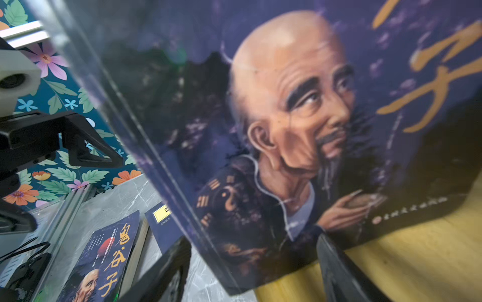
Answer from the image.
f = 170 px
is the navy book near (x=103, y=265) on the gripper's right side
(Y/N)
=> N
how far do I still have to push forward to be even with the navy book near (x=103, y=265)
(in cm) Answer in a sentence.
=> Along where the gripper points, the separation between its tips and the navy book near (x=103, y=265) is 14.8 cm.
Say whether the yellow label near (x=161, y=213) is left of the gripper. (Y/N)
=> Y
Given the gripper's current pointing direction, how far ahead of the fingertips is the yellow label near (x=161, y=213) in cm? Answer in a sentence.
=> Projected onto the approach axis, the distance from the fingertips to the yellow label near (x=161, y=213) comes to 23.2 cm.
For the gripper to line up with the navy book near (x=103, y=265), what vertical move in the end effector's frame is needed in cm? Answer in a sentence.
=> To line the gripper up with the navy book near (x=103, y=265) in its own frame, it must move 27.4 cm down.
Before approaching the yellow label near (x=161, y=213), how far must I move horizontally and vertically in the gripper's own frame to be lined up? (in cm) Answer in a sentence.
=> The in-plane displacement from the gripper axis to the yellow label near (x=161, y=213) amounts to 21.0 cm left and 22.7 cm down.
